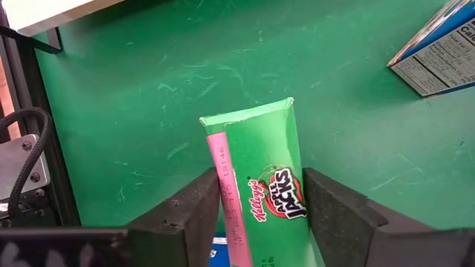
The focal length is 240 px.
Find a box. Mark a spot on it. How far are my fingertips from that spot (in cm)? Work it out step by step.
Where the fingertips would meet: pixel (261, 177), depth ≈ 11.0 cm
Box: pixel (259, 170), depth ≈ 9.2 cm
Ahead = object depth - fingertip depth = 9.2 - 11.0 = -1.8 cm
Right of the fingertips ≈ -0.3 cm
Down from the fingertips ≈ -0.6 cm
Total distance = √(ahead² + right² + down²) = √((-1.8)² + (-0.3)² + (-0.6)²) = 1.9 cm
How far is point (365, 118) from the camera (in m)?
0.208
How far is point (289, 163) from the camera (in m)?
0.093
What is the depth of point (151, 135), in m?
0.224
